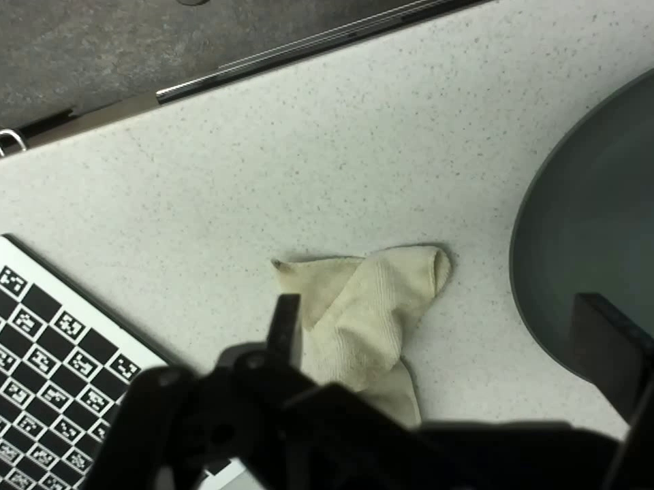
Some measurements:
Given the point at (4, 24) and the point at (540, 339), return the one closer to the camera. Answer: The point at (540, 339).
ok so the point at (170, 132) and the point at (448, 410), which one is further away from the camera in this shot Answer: The point at (448, 410).
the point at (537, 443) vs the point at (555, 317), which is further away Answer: The point at (555, 317).
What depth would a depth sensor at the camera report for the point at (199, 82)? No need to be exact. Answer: 40 cm.
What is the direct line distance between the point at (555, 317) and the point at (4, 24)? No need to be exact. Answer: 138 cm.
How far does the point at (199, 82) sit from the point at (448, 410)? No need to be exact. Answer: 35 cm.
